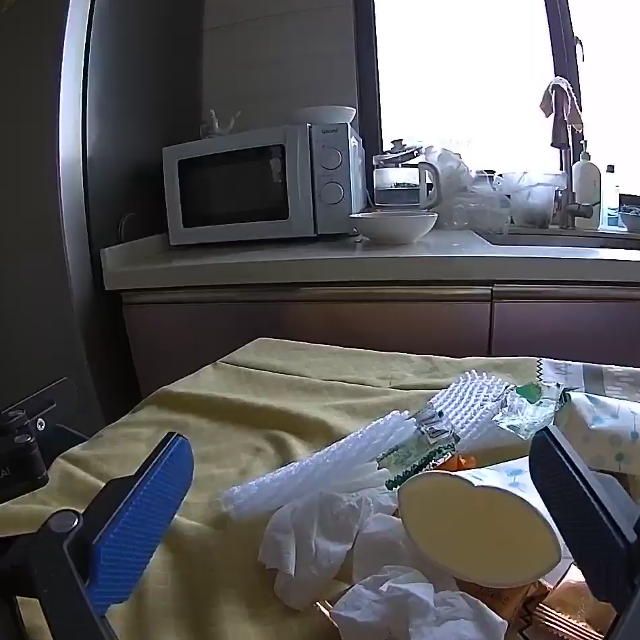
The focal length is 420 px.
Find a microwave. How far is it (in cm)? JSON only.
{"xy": [255, 183], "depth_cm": 85.2}
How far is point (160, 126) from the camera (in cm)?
92.1
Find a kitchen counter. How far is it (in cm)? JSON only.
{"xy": [423, 262], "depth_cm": 66.8}
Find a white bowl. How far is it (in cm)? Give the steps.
Pixel: (393, 223)
Edges: (354, 227), (433, 227)
Size in pixels = 433 - 354 = 79 px
Actual size ≈ 15.9 cm
Depth = focal length · actual size / size in pixels = 420 · 15.9 / 79 = 84.5 cm
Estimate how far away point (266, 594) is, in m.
0.18
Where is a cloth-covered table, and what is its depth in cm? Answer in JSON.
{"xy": [193, 609], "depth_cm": 16.8}
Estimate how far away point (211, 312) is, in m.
0.74
